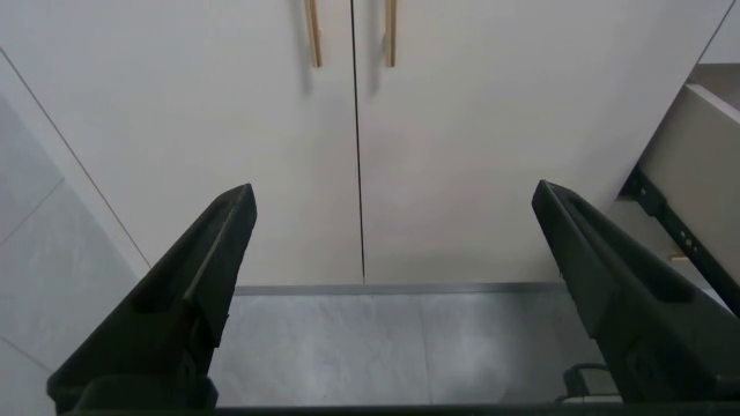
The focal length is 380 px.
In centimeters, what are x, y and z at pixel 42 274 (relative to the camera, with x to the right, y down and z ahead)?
(-45.3, 8.8, 52.5)

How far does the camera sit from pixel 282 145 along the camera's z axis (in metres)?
0.514

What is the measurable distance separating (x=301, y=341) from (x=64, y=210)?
0.470 m

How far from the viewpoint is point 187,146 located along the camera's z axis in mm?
515

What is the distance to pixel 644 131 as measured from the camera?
1.661ft

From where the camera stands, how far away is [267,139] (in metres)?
0.508

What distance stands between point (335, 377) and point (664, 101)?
2.252 ft

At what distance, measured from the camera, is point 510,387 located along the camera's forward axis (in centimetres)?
70.5

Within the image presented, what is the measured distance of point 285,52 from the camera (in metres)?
0.426

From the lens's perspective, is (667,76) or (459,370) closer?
(667,76)

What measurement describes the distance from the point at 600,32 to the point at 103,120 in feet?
2.010

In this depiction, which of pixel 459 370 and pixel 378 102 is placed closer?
pixel 378 102

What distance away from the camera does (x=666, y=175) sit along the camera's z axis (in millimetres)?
511

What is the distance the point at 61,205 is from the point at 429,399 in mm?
688

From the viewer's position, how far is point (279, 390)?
71.2cm

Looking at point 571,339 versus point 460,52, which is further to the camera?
point 571,339

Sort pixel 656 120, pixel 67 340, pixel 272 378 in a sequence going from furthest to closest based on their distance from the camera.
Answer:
pixel 272 378 > pixel 67 340 > pixel 656 120

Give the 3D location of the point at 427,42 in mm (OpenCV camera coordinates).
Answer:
(68, -190, 420)

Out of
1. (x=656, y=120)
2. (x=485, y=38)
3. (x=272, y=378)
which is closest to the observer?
(x=485, y=38)

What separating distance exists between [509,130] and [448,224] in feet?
0.627

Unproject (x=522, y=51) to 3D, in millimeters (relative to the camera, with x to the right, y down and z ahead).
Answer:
(178, -184, 428)

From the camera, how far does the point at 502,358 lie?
744mm
